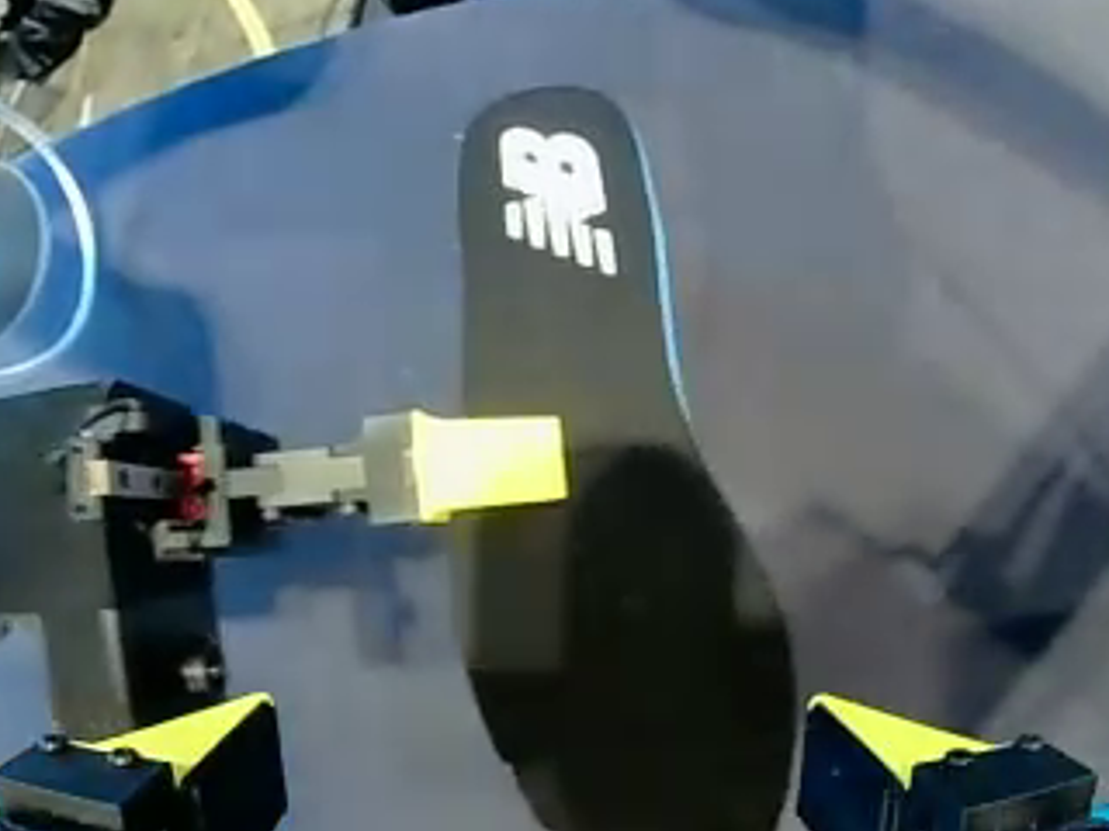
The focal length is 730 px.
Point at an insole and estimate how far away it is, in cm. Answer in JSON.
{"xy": [615, 607], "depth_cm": 19.0}
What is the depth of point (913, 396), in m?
0.41
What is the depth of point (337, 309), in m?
0.48
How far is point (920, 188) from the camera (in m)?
0.43
